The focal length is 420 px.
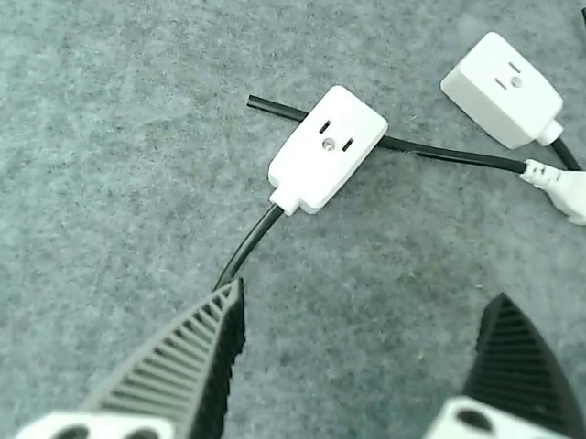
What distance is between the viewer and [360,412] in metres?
0.160

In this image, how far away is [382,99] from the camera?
17.6 centimetres

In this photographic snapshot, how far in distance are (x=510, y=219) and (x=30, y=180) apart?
19.0 cm

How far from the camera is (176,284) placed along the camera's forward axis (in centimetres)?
15.9

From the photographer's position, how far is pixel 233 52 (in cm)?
17.1

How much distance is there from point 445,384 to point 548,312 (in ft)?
0.173

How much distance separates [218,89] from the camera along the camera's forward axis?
0.169 m

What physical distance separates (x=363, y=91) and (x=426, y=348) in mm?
108

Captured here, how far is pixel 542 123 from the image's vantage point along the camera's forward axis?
16.3 centimetres

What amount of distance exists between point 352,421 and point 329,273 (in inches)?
2.23

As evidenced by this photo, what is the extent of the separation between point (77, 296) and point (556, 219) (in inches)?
7.64

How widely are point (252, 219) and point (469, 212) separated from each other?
8.9 cm

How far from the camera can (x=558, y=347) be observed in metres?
0.169

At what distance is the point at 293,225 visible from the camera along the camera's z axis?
0.538 feet

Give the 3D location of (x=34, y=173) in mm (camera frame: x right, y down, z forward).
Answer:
(-95, -16, 158)

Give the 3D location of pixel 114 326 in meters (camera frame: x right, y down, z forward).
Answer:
(-0.064, 0.041, 0.156)

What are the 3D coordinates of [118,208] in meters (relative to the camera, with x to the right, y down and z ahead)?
(-0.064, -0.003, 0.160)

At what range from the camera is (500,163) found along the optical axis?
0.543 ft
